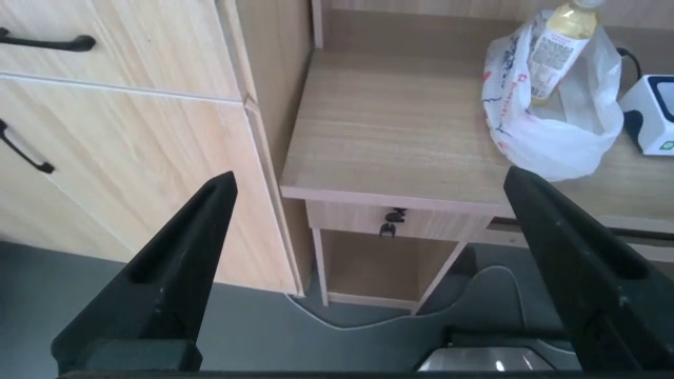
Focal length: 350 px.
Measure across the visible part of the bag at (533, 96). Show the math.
Real span ≈ 20.2 cm
Endpoints: (482, 98), (617, 93)
Span in pixels = √((617 − 482)² + (98 − 93)²) = 135 px
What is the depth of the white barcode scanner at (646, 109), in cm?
54.1
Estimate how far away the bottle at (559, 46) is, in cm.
51.7
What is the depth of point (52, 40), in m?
0.400
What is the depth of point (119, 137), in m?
0.531
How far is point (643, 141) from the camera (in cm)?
52.7
